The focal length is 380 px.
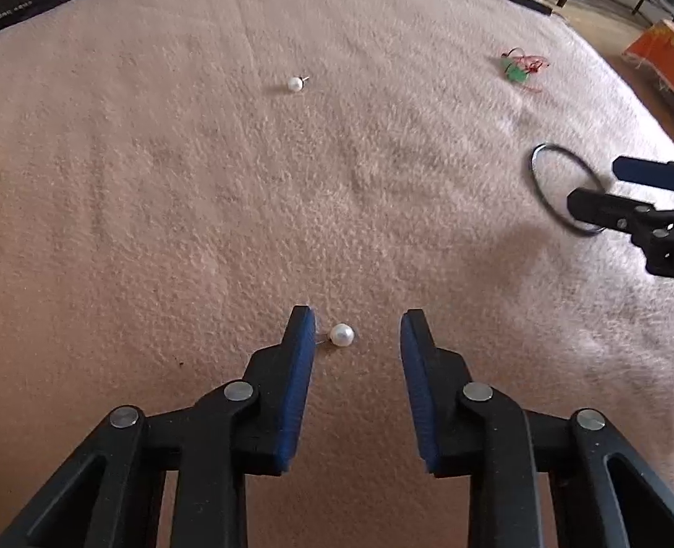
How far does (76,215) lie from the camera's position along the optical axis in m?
0.145

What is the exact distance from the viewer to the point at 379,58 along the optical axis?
22.3cm

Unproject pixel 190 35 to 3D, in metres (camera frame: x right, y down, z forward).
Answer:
(-0.102, -0.155, 0.206)

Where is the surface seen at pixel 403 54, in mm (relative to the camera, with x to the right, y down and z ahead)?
(46, -151, 230)

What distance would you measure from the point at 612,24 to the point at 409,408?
230.6cm

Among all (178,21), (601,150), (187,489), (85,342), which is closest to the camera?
(187,489)

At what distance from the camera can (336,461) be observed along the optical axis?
0.128m

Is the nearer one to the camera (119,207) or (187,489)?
(187,489)

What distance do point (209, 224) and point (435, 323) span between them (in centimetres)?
10.4

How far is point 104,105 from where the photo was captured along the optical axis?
17.2 centimetres

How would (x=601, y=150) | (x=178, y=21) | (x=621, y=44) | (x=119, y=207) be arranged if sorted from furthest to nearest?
(x=621, y=44)
(x=601, y=150)
(x=178, y=21)
(x=119, y=207)

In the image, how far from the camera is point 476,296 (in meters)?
0.164

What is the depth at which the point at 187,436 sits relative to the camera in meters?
0.066

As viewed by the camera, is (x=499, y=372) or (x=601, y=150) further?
(x=601, y=150)

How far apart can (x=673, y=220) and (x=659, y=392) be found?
0.362 ft

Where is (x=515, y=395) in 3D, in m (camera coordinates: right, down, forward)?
(0.077, 0.056, 0.148)

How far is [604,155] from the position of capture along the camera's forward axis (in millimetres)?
230

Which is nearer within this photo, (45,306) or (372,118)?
(45,306)

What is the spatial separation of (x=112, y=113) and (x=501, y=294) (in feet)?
0.735

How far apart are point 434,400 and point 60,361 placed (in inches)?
5.46

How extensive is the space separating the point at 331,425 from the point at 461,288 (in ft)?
0.269

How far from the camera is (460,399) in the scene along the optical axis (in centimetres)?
7.6

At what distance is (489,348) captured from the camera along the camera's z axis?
0.509 feet
